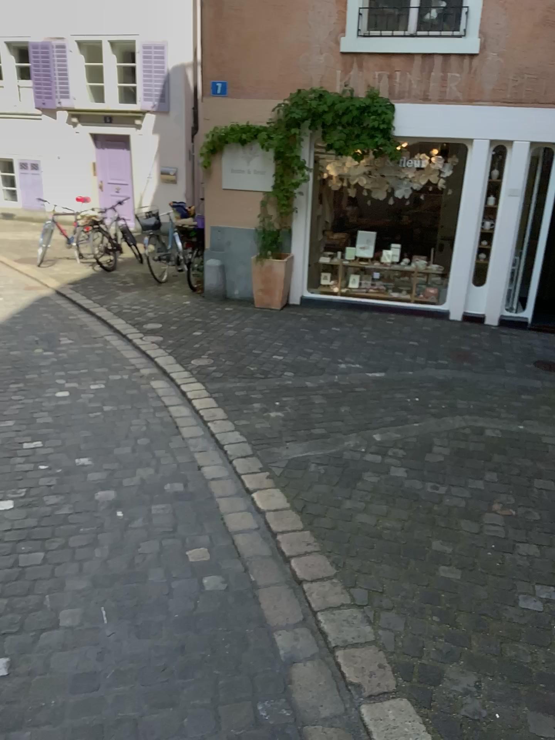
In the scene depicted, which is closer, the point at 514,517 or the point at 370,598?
the point at 370,598

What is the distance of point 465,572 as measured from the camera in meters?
2.42

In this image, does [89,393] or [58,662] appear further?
[89,393]

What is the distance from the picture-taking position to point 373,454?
3477 millimetres

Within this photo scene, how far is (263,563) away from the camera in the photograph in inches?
98.4

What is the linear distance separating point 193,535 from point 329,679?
97 cm

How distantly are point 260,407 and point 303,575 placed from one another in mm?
1962

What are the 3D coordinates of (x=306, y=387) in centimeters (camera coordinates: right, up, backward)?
(21, -15, -470)

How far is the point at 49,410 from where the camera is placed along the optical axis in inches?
163

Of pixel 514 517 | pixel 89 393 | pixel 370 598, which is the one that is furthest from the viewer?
pixel 89 393

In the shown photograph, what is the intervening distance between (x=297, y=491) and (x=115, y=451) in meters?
1.15

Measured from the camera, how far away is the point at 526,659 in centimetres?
199

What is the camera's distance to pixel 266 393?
4535 millimetres

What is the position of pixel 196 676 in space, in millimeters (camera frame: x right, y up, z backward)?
(-249, -938, -1878)

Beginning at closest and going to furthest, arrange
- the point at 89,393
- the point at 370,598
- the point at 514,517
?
the point at 370,598, the point at 514,517, the point at 89,393

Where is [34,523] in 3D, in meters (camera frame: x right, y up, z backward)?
(-1.07, -0.68, -2.71)

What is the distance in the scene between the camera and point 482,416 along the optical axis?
4.13 meters

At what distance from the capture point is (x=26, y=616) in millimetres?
2115

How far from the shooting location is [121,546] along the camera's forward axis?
256cm

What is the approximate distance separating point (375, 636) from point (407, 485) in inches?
46.8

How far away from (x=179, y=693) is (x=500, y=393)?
3.61 metres

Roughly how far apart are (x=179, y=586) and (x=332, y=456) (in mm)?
1350
